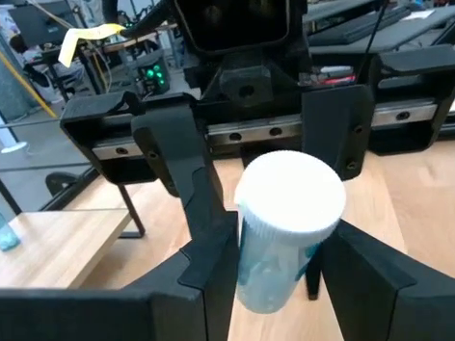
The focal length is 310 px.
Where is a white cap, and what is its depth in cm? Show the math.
Location: (289, 192)
Edges: (240, 180), (341, 214)
Apparent size = sqrt((341 - 240)^2 + (214 - 180)^2) = 107 px
True size: about 2.6 cm
Depth = focal length * true size / apparent size = 310 * 2.6 / 107 = 7.5 cm
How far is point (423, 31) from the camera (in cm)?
94.0
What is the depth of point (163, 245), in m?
0.411
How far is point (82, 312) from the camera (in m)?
0.035
